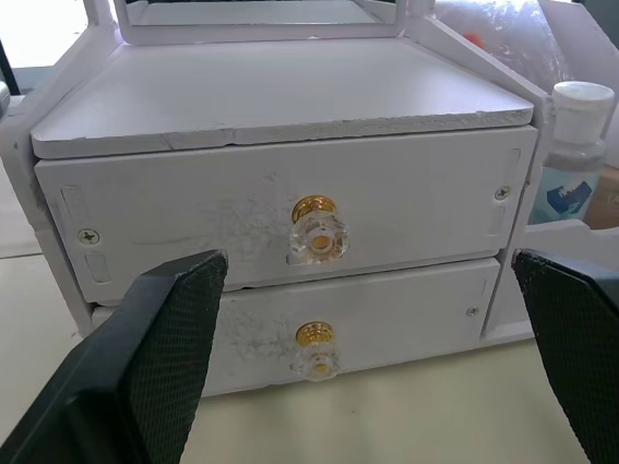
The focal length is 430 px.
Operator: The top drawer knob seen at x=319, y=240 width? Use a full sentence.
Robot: The estimated width of the top drawer knob seen at x=319, y=240 is 17 millimeters.
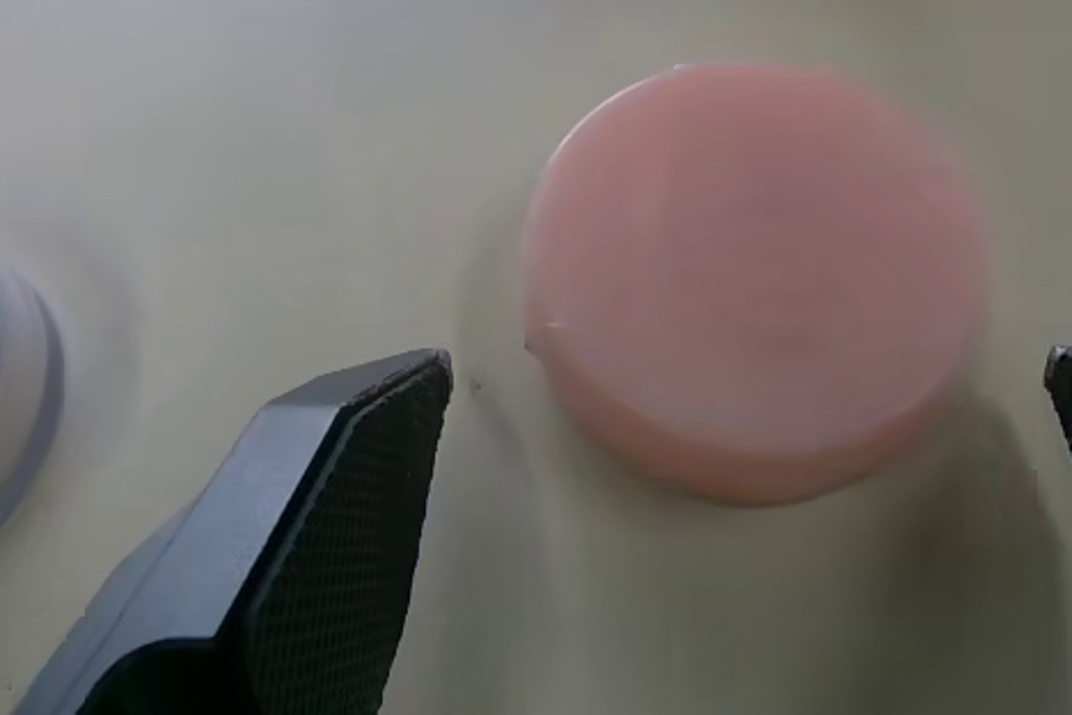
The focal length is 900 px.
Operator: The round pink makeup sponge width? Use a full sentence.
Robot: The estimated width of the round pink makeup sponge is 51 millimeters.
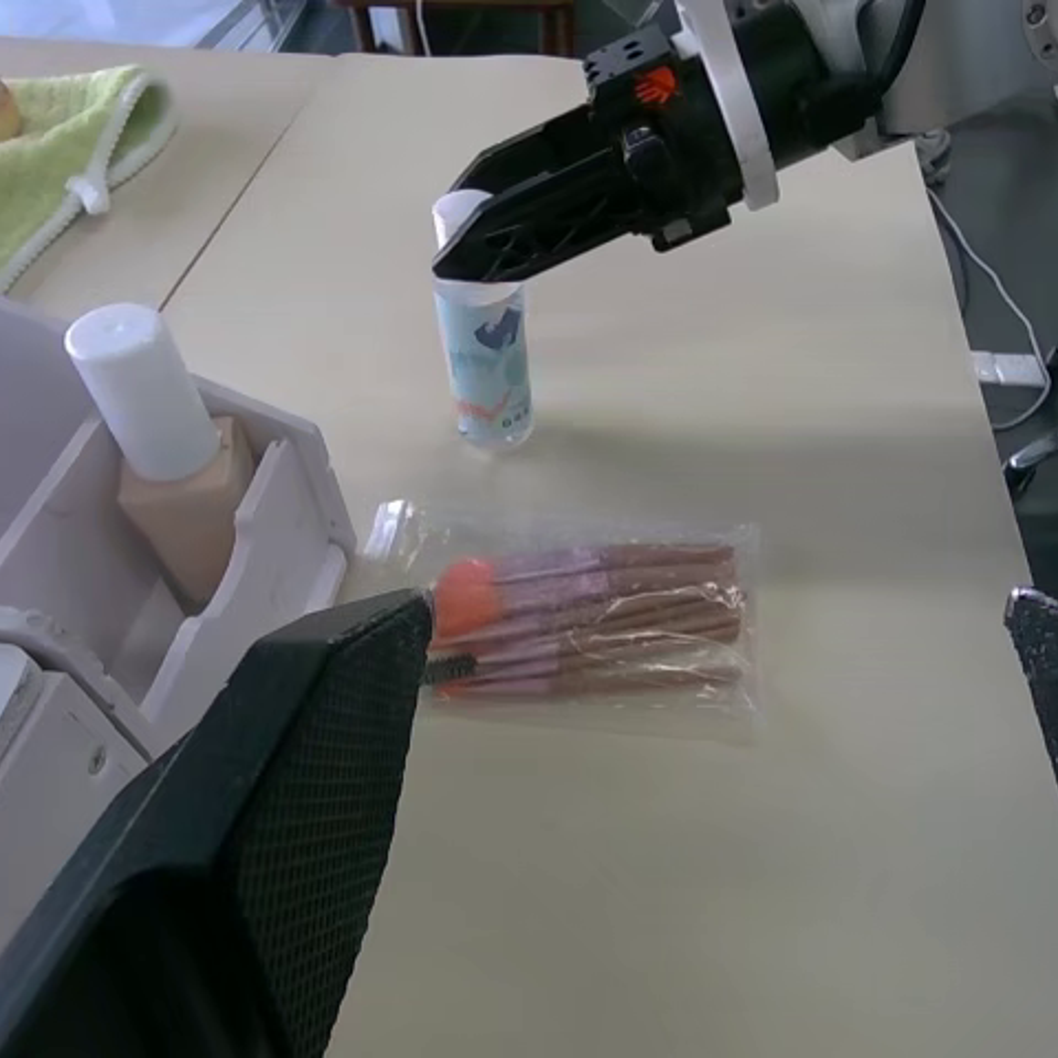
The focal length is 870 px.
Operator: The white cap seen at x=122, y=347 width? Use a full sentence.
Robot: The estimated width of the white cap seen at x=122, y=347 is 23 millimeters.
